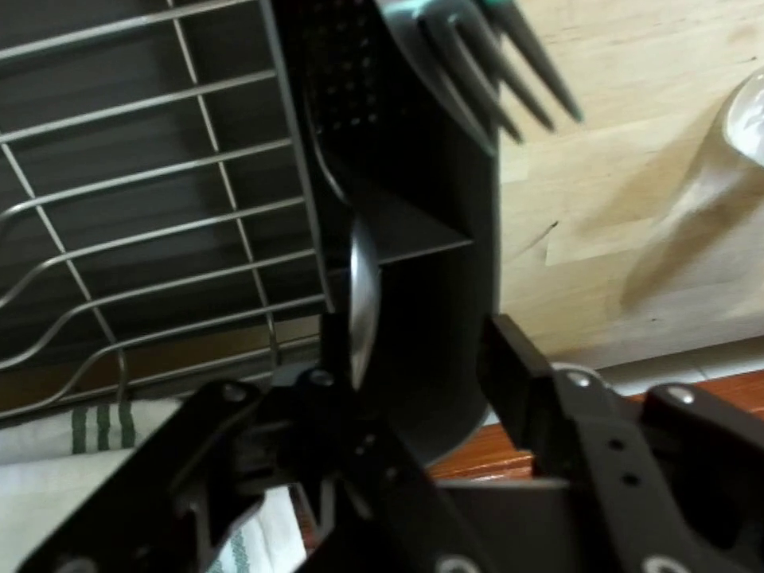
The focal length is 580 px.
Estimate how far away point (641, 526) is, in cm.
7.5
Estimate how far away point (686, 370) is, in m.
0.463
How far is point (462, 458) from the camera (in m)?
0.285
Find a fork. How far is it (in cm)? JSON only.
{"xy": [442, 30], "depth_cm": 12.5}
